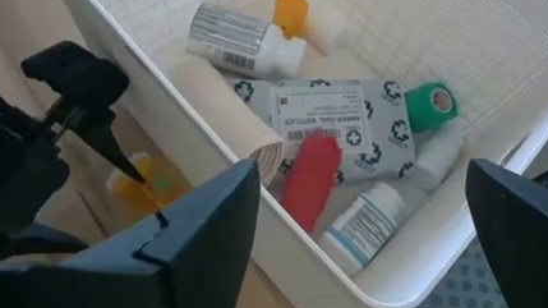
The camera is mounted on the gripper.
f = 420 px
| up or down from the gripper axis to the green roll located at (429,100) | Down. |
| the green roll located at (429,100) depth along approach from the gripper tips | 12.7 inches. |
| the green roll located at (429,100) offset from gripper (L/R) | 3.5 inches to the right. |
